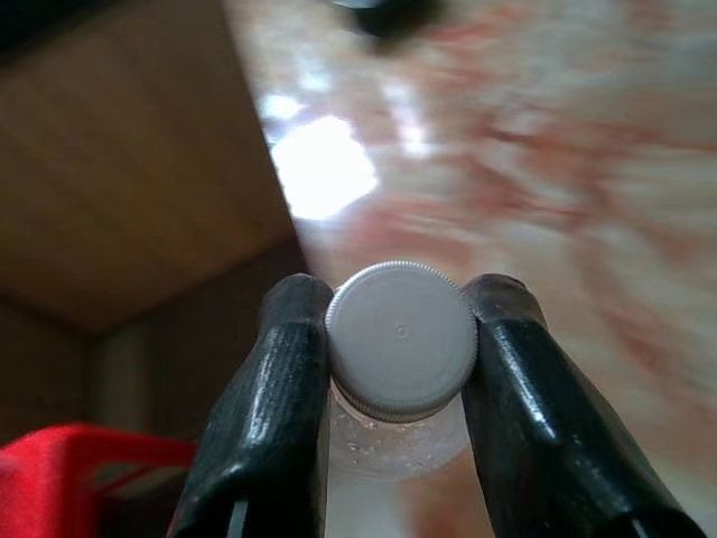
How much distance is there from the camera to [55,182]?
953 mm

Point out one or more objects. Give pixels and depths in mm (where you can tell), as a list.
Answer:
- white screw cap [401,339]: 82 mm
- red basket [77,460]

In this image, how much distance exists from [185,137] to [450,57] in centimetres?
74.6

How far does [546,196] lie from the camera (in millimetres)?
265

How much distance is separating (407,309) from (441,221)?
0.203 m

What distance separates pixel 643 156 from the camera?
260 mm

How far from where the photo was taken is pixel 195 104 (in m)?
0.927

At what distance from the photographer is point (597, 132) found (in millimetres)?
281

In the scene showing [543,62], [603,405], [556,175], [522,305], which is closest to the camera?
[603,405]

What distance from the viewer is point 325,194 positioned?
327 millimetres

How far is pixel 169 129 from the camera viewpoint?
945 millimetres

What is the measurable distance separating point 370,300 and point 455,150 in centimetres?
25.0

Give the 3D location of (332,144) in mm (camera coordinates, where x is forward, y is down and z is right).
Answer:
(361, -98, -23)

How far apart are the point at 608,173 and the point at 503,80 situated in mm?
122

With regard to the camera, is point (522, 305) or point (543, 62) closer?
point (522, 305)

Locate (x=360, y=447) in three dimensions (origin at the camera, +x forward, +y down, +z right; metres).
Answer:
(0.111, 0.044, 0.000)

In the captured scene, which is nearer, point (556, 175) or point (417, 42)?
point (556, 175)

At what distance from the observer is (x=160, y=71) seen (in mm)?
878
